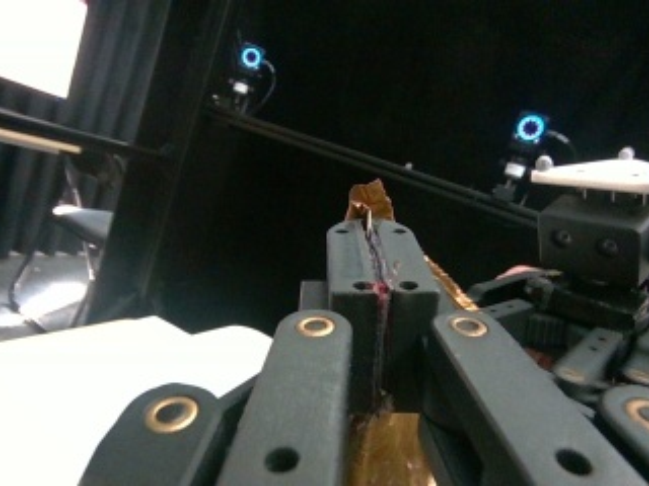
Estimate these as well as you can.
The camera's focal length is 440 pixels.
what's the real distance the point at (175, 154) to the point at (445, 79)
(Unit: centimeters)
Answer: 84.0 cm.
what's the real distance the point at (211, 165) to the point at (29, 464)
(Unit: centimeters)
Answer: 118.2 cm.
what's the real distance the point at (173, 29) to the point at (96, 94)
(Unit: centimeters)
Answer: 100.7 cm.
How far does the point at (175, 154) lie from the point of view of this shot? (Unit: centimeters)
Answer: 137.4 cm.
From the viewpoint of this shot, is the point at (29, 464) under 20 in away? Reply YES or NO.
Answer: YES.
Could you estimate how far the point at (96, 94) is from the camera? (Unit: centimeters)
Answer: 207.0 cm.
